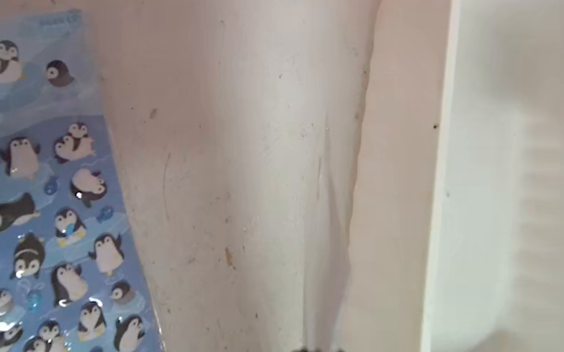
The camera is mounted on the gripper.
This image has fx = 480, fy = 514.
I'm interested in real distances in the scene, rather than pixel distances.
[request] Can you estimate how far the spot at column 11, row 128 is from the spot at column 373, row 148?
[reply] The distance from the spot at column 373, row 148 to the spot at column 11, row 128 is 14.7 cm.
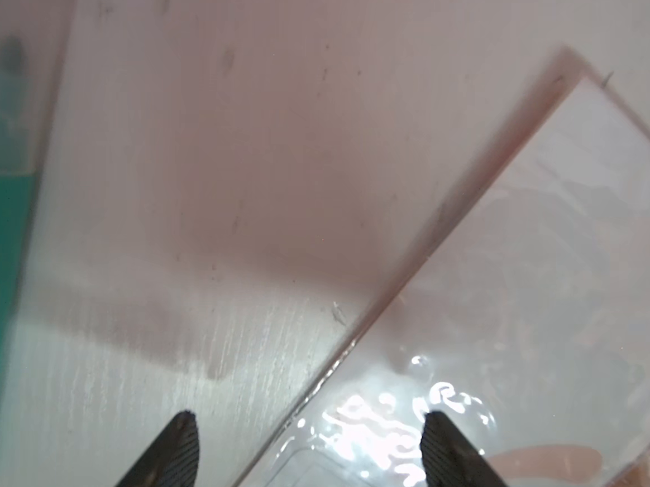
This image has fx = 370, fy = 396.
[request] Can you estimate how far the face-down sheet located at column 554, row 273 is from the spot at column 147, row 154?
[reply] The distance from the spot at column 147, row 154 to the face-down sheet located at column 554, row 273 is 11.4 cm.
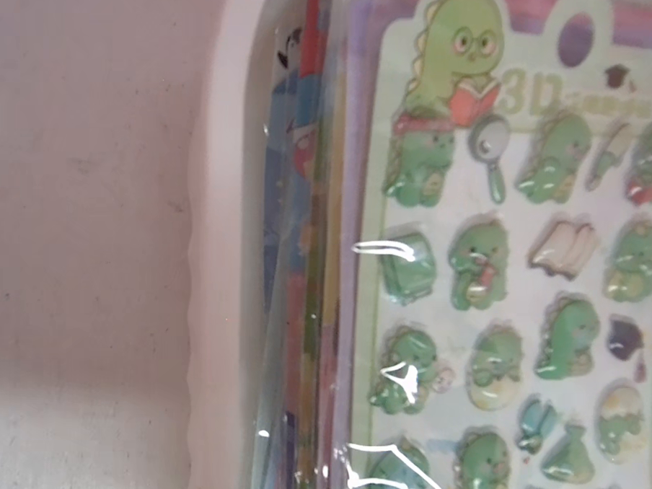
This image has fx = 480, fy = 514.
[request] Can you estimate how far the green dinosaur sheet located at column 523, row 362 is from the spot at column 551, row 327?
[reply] The distance from the spot at column 551, row 327 to the green dinosaur sheet located at column 523, row 362 is 1.1 cm.
